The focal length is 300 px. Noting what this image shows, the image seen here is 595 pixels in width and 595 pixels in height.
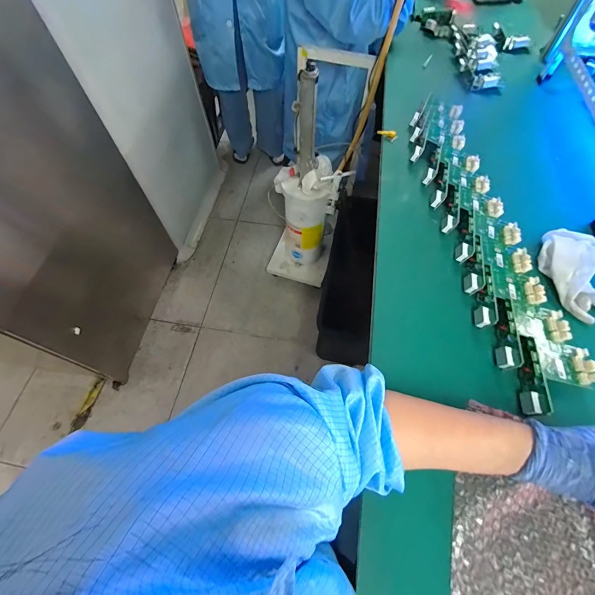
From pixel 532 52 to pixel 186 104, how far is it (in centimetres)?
126.0

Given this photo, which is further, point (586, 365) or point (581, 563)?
point (586, 365)

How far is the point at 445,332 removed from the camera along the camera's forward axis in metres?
0.474

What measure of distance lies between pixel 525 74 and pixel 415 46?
302 mm

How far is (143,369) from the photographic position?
3.888ft

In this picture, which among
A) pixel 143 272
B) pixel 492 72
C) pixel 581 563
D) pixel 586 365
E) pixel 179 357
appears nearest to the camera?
pixel 581 563

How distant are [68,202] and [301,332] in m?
0.841

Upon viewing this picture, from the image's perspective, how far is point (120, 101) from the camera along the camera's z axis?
102.6cm

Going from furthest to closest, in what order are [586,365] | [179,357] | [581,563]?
[179,357] > [586,365] > [581,563]

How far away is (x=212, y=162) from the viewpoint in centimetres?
160.1

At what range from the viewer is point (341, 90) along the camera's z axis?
43.72 inches

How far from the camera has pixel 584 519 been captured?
1.123 feet

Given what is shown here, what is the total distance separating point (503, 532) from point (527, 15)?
4.382 feet

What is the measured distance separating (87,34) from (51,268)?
26.84 inches

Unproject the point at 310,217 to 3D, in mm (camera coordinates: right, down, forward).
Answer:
(45, -287, 1086)

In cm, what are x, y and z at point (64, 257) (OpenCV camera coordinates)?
(-62.2, -10.7, 79.2)

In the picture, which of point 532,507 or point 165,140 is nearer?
point 532,507

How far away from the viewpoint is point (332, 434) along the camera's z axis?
26.8cm

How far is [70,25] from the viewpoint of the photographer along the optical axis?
2.561 feet

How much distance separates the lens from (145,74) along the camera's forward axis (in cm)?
109.8

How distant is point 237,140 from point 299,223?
1028mm

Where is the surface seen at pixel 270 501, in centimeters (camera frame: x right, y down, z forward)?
(-1.5, 11.2, 16.8)
